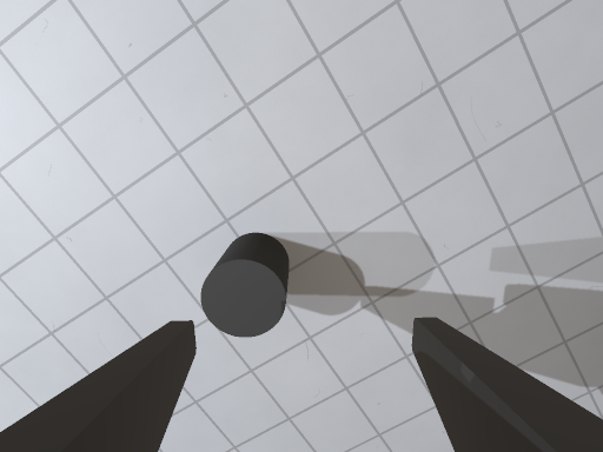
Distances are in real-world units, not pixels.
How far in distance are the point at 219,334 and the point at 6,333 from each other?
5.31 inches

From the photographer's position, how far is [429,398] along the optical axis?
213mm

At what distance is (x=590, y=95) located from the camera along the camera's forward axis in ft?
0.550

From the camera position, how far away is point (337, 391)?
212mm

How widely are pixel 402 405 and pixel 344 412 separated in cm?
3.9

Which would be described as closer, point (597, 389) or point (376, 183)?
point (376, 183)

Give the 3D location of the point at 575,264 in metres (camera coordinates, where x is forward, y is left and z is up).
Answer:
(0.190, -0.165, -0.023)

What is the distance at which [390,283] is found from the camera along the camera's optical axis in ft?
0.633

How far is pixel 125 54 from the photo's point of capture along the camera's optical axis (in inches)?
6.37

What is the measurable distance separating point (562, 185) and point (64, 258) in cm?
29.3

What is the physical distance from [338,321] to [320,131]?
0.116 metres

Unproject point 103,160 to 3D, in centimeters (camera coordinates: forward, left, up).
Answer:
(17.5, 11.0, 3.6)

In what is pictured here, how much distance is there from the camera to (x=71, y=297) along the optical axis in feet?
0.637

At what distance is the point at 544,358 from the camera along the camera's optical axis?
206 millimetres

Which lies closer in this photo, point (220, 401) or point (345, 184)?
point (345, 184)

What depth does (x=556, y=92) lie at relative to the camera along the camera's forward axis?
0.548 ft
